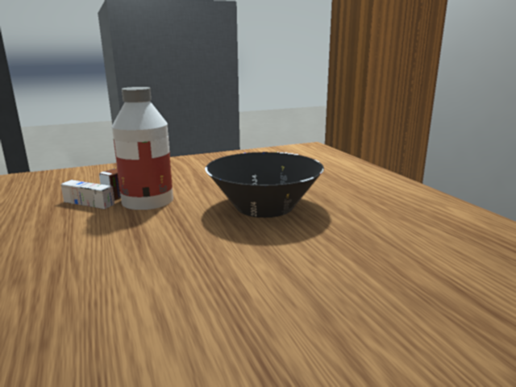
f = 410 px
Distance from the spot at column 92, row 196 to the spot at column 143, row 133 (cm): 10
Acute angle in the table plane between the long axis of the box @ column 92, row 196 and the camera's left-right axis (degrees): 23
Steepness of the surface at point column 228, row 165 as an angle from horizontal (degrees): 56
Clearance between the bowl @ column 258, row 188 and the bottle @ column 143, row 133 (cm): 5
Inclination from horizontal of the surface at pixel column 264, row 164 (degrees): 56
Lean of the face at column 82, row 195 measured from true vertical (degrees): 0
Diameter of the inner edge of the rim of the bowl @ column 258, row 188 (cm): 13
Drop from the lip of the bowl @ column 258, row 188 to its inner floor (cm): 4
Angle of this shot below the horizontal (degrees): 20
